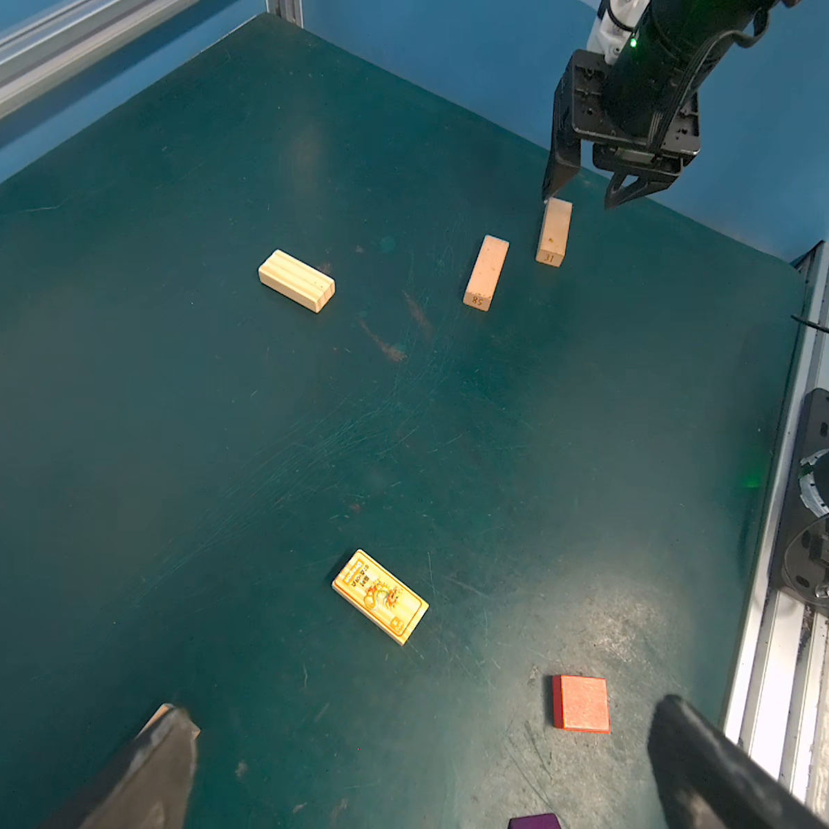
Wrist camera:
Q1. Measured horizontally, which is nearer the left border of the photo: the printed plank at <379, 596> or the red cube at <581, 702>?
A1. The printed plank.

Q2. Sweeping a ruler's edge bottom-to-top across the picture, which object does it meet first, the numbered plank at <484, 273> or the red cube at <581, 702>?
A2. The red cube.

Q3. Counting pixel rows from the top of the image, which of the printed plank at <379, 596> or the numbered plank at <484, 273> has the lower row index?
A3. The numbered plank.

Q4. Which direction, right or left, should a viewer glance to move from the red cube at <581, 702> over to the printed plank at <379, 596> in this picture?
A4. Left.

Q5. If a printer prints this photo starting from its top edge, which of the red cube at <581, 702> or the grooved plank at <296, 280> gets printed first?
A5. The grooved plank.

